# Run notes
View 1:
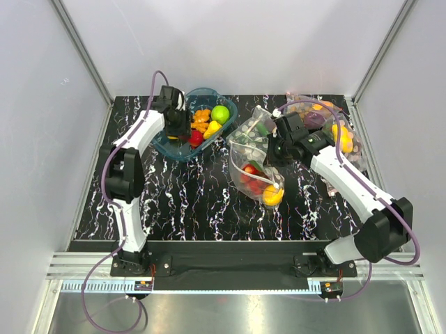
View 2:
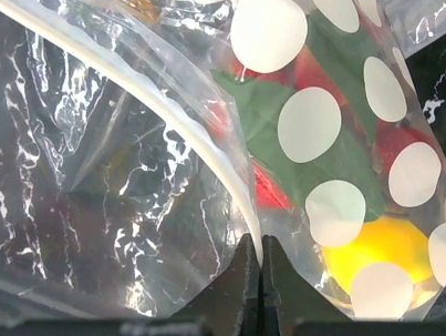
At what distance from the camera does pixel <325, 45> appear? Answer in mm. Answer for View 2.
173
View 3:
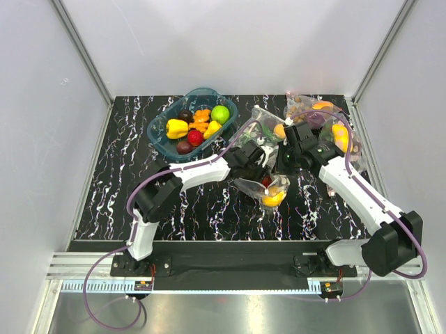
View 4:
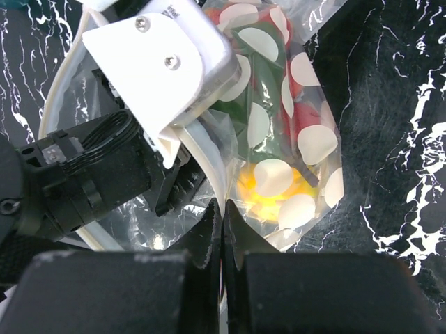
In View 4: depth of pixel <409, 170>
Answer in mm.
258
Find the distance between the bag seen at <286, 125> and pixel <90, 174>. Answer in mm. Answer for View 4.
121
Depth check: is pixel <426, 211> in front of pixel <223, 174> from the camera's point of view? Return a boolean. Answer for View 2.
false
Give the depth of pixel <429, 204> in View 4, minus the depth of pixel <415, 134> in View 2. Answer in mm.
75
